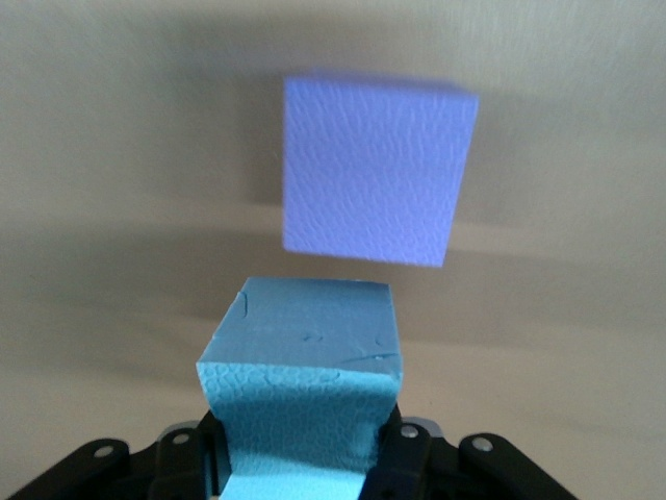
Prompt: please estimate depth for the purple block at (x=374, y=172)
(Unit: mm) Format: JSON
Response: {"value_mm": 136}

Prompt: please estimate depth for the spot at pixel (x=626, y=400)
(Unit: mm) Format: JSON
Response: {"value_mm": 251}

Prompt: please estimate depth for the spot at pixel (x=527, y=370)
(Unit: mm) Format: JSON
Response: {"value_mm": 248}

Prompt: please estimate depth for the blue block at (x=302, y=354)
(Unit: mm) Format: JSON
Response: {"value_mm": 118}

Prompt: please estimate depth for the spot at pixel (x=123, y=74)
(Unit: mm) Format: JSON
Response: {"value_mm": 190}

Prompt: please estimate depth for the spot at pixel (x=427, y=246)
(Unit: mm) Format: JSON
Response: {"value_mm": 147}

